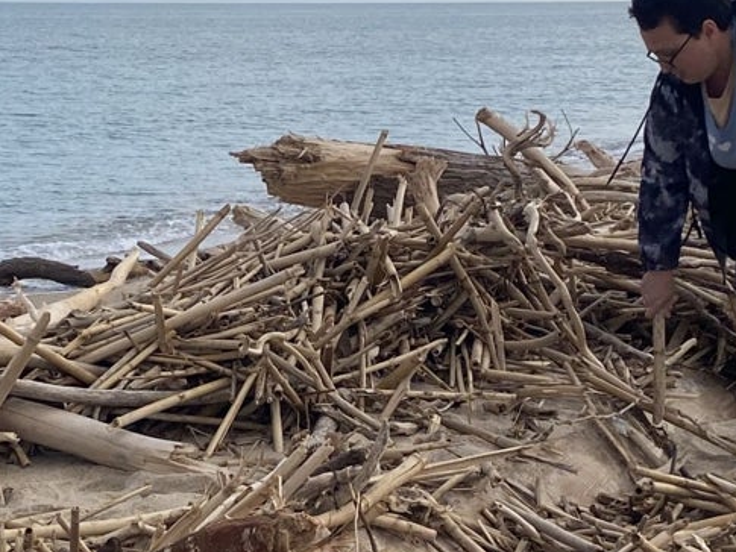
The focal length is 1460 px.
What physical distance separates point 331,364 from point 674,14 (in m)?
1.83

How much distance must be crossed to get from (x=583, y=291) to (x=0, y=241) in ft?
51.1

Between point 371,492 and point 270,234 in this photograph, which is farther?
point 270,234

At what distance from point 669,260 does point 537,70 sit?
66.3 metres

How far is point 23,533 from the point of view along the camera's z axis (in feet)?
14.0

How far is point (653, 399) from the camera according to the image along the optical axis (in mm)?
5633

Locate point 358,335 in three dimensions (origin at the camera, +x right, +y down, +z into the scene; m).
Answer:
(-0.04, 0.24, 5.88)

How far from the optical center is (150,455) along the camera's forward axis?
506 cm

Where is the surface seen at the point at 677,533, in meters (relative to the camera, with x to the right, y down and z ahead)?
(0.93, 0.78, 4.52)

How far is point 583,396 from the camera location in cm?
566

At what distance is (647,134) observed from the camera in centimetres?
528

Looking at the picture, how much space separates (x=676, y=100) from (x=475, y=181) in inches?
112

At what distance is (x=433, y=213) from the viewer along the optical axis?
660cm

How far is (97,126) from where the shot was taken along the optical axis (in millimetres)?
39919

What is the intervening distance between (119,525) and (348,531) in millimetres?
757

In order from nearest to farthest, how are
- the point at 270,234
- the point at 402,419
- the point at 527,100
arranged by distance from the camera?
the point at 402,419, the point at 270,234, the point at 527,100

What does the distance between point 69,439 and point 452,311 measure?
5.66 ft

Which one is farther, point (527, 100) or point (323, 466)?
point (527, 100)

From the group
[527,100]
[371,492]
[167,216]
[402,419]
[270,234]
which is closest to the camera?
[371,492]

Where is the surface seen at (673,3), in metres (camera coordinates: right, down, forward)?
(0.94, -0.85, 4.72)

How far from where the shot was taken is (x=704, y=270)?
6493mm

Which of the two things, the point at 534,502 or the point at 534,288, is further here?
the point at 534,288

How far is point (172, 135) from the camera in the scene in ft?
121
